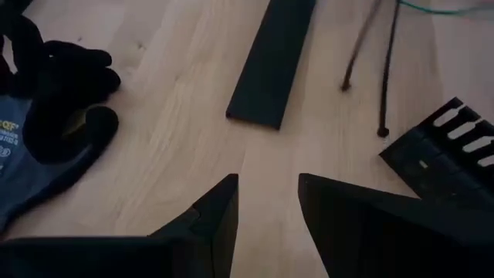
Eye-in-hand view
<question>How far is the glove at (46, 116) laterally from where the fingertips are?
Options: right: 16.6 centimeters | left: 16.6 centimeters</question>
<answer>left: 16.6 centimeters</answer>
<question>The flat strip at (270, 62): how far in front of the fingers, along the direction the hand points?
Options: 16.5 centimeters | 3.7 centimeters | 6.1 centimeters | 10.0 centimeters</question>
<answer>16.5 centimeters</answer>
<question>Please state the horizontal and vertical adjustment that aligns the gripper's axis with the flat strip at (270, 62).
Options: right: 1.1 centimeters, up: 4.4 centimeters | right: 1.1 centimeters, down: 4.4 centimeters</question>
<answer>right: 1.1 centimeters, up: 4.4 centimeters</answer>
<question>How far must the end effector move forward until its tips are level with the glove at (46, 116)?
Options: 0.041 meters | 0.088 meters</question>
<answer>0.088 meters</answer>
